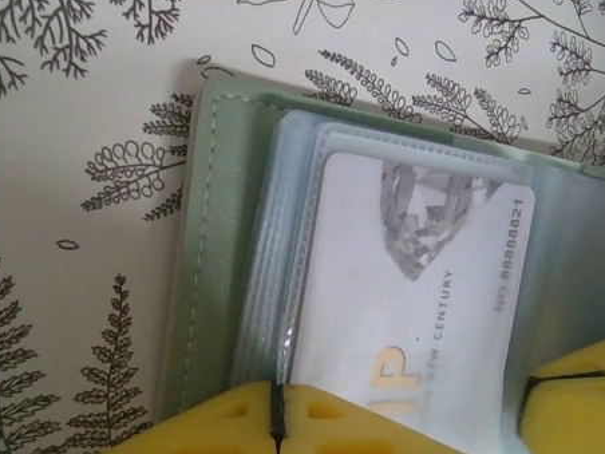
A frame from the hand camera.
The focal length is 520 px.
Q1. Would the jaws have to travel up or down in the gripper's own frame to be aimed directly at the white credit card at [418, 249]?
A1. Up.

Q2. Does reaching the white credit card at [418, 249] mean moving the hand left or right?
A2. Right.

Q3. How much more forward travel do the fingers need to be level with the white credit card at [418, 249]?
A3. 0.02 metres.

